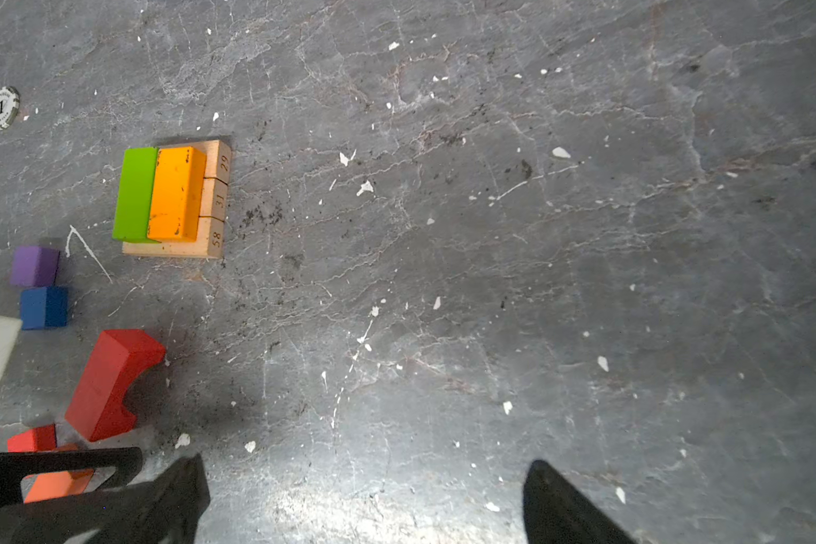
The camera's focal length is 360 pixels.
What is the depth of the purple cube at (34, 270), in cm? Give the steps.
Real span ≈ 3.2 cm
Edges: (32, 287), (38, 245)
Span in the image = √((38 - 32)² + (287 - 245)²) = 42 px
Depth = focal length · real span / span in the image = 360 · 3.2 / 42 = 27.4 cm
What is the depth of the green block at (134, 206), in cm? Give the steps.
Real span ≈ 6.1 cm
Edges: (133, 241), (138, 148)
Span in the image = √((138 - 133)² + (241 - 148)²) = 93 px
Depth = focal length · real span / span in the image = 360 · 6.1 / 93 = 23.6 cm
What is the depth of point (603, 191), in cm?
18.9
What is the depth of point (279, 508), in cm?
21.7
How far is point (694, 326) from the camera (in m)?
0.170
